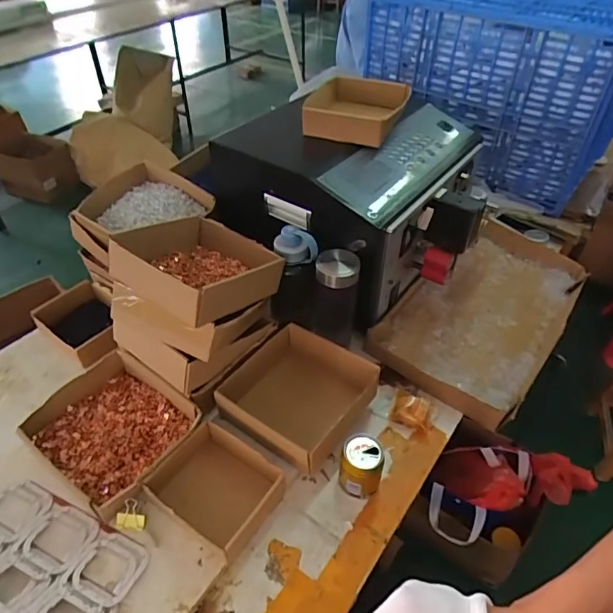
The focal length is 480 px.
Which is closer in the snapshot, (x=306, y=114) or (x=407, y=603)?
(x=407, y=603)

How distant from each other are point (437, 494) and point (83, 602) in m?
0.77

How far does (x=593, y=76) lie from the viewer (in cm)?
97.0

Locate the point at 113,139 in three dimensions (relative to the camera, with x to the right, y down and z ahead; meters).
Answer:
(-0.814, -0.704, 2.026)

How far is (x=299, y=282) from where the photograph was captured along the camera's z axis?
92.0 centimetres

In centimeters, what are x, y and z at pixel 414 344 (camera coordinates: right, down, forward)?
(20.7, 7.4, 91.9)

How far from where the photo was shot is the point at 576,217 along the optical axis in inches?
47.52

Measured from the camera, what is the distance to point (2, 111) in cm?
227.7

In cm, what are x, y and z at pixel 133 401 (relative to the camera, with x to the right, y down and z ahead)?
(-28.6, 15.7, 79.2)

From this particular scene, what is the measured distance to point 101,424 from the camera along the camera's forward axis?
0.76m

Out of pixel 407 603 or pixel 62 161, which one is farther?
pixel 62 161

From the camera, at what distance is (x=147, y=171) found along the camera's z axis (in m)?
0.97

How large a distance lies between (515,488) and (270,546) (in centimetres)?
63.7

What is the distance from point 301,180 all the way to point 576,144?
2.279 feet

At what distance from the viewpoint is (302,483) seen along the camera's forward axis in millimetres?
744

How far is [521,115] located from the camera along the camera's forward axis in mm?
1084

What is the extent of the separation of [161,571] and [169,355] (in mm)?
297

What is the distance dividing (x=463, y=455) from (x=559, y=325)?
40.3 centimetres

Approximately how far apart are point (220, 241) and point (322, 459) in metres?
0.41

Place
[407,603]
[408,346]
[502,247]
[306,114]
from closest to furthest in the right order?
1. [407,603]
2. [306,114]
3. [408,346]
4. [502,247]

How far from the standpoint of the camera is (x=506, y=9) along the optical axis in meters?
1.02

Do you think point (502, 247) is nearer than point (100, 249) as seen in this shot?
No

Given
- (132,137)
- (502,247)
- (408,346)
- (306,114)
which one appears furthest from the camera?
(132,137)
